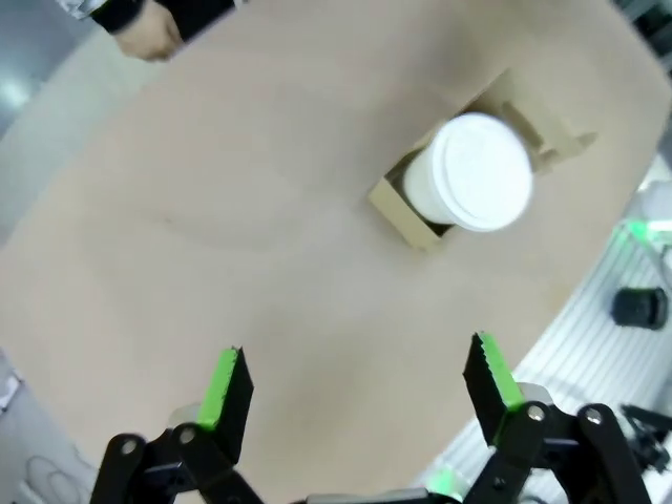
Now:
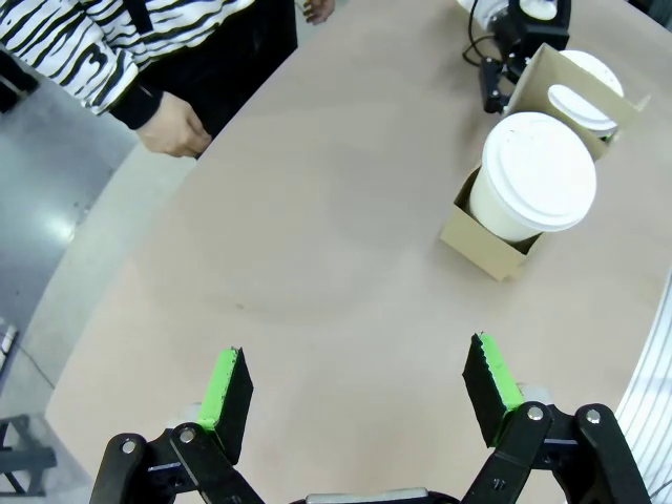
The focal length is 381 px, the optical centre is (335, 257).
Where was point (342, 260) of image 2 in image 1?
[273, 197]
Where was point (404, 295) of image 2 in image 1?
[323, 243]
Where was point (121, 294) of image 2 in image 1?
[62, 191]
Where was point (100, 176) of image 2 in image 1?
[61, 49]
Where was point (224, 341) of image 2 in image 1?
[150, 252]
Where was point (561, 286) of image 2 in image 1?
[469, 270]
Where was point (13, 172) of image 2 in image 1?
out of view
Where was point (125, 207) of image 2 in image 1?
[80, 83]
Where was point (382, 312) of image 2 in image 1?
[299, 253]
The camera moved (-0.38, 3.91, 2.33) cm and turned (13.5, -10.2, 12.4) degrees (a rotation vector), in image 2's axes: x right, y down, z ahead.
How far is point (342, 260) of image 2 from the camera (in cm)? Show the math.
In image 1: (273, 197)
Lens distortion: small
Without the rotation = (273, 197) rotated by (-13.5, 10.2, -12.4) degrees = (340, 294)
Disparity in y = 294 - 260 = 34 px
Pixels from centre = 294 - 257 = 37 px
Depth = (focal length * move down - pixels from centre * move ahead) / disparity = (381 * 3.91 - 37 * 2.33) / 34 = (1489.71 - 86.21) / 34 = 1403.5 / 34 = 41.3 cm
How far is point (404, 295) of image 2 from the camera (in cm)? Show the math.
In image 1: (323, 243)
Lens distortion: small
Without the rotation = (323, 243) rotated by (-13.5, 10.2, -12.4) degrees = (399, 329)
Disparity in y = 329 - 295 = 34 px
Pixels from centre = 329 - 257 = 72 px
Depth = (focal length * move down - pixels from centre * move ahead) / disparity = (381 * 3.91 - 72 * 2.33) / 34 = (1489.71 - 167.76) / 34 = 1321.95 / 34 = 38.9 cm
